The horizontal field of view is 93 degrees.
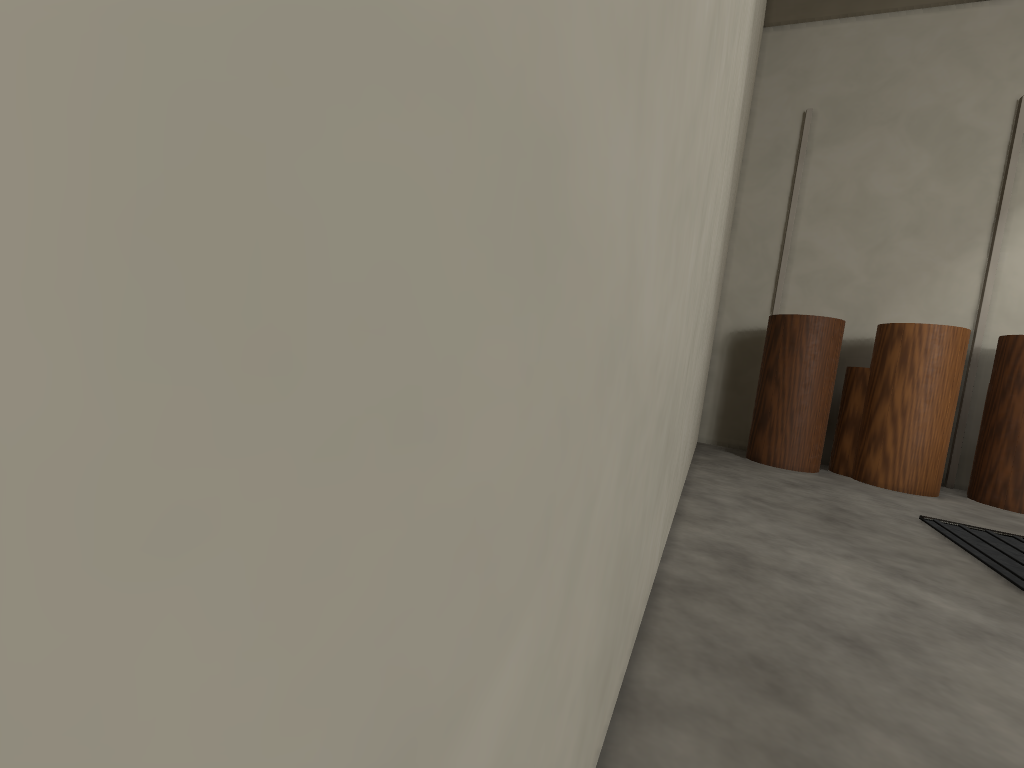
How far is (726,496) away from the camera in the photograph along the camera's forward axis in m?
2.77

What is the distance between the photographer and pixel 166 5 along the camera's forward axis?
0.254ft

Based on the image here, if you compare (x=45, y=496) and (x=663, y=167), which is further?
(x=663, y=167)

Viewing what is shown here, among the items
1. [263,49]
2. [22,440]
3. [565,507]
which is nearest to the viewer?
[22,440]

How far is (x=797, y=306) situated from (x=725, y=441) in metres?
1.42

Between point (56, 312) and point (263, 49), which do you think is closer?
point (56, 312)

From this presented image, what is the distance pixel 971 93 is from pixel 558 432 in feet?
19.10

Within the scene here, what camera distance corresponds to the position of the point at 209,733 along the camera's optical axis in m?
0.10

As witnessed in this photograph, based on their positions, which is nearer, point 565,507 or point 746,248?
point 565,507

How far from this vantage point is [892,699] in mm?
1088

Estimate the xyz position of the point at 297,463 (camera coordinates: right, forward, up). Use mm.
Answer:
(-51, 116, -19)

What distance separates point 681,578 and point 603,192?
1.55 meters

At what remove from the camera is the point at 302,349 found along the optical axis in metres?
0.11

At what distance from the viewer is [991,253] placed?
3.96m

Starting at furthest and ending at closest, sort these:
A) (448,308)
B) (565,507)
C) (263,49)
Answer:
1. (565,507)
2. (448,308)
3. (263,49)

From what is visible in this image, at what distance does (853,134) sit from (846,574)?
4277mm

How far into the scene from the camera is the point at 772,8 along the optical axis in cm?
436.2

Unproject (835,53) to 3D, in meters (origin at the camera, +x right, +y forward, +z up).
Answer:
(2.917, 4.390, 2.981)

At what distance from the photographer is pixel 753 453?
4.15 meters

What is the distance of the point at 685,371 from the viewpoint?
144.1 centimetres

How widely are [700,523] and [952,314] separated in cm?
362.9

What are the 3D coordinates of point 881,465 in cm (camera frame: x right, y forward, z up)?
(280.2, 369.1, -61.8)
